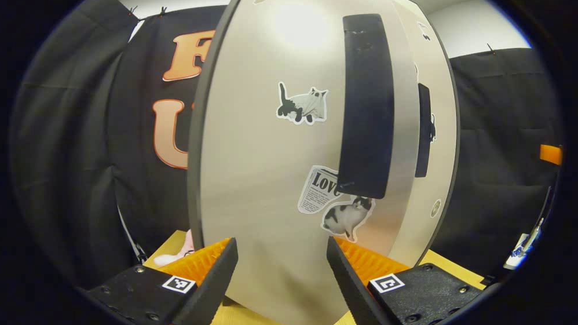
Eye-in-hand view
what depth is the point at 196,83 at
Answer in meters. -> 0.577
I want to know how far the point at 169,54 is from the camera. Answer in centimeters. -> 54.2
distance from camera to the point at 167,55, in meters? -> 0.540
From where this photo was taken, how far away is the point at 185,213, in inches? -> 25.6
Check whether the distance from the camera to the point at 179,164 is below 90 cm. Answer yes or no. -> Yes.
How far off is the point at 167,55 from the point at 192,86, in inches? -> 9.9
